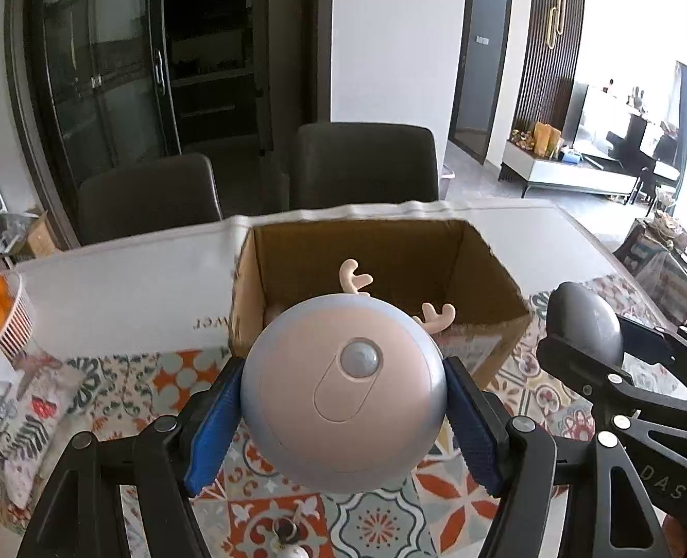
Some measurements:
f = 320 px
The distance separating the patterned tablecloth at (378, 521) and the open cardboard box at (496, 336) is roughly 20.2cm.
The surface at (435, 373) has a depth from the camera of 9.6cm.
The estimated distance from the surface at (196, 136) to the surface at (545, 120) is 340.0cm.
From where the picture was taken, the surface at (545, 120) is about 218.0cm away.
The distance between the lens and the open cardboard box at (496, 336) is 21.9cm.
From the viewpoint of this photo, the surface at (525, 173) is 216.3cm away.
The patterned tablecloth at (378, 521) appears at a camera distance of 23.2cm.
